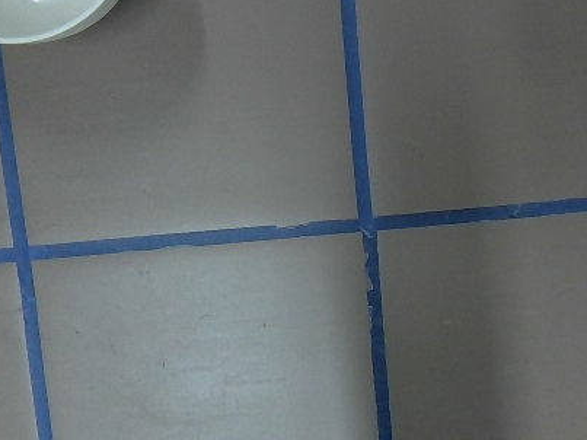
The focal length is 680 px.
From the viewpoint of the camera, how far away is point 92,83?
1.547ft

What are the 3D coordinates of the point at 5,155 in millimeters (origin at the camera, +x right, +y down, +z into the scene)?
(-196, -44, 476)

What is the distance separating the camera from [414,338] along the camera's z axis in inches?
18.56

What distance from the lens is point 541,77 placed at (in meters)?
0.456

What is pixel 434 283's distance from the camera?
1.536 feet

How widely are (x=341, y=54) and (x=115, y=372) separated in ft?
0.891

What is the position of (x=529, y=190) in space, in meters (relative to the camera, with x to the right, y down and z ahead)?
(0.164, -0.021, 0.461)

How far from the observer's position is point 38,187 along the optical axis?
0.476 m

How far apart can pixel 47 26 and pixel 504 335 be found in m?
0.369

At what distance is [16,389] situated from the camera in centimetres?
48.6

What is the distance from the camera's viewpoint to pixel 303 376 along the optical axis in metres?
0.477

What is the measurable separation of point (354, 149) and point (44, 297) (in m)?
0.239

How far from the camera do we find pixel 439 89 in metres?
0.460

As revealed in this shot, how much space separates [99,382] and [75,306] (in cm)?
5.7

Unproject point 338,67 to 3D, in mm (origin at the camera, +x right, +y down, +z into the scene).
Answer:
(31, -103, 462)

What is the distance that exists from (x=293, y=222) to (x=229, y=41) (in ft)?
0.425

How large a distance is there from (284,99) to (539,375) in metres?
0.264

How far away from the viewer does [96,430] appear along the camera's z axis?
48.6cm
